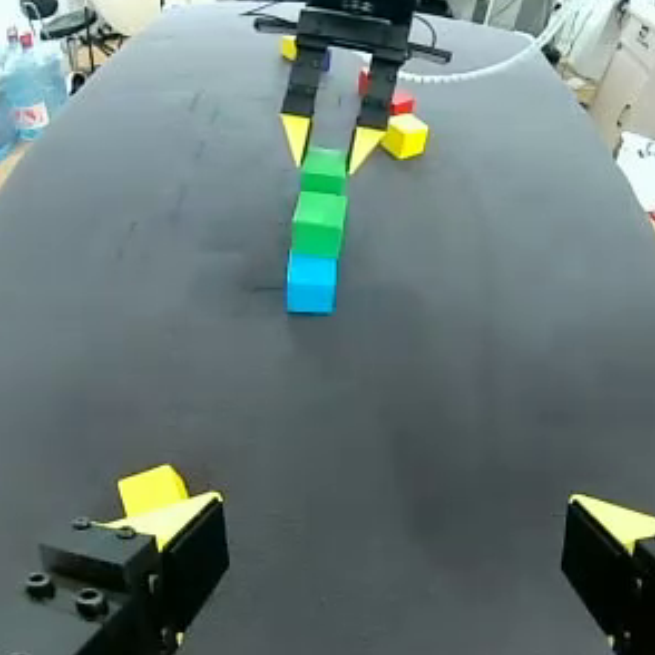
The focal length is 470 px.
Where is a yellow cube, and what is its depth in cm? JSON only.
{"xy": [152, 489], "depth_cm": 20.0}
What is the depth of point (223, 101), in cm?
44.9
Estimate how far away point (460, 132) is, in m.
0.476
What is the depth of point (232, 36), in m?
0.564
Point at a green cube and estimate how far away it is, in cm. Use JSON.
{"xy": [319, 214], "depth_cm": 28.1}
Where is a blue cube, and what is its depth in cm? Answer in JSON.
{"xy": [310, 275], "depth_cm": 29.0}
